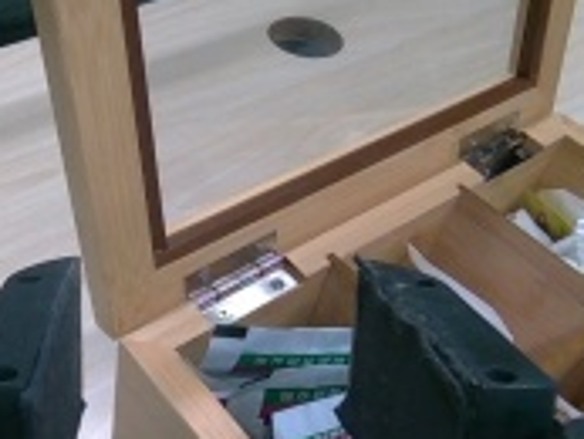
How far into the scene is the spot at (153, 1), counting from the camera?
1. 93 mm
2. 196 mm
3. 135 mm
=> 2.
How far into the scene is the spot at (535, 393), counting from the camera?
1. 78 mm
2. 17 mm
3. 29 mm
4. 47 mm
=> 1.
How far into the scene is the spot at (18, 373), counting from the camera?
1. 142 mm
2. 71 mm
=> 2.
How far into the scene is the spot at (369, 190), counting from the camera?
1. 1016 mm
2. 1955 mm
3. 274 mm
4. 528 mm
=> 3.
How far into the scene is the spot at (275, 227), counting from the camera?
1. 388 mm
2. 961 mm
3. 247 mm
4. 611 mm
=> 3.
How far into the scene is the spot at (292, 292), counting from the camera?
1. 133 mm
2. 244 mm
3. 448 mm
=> 2.
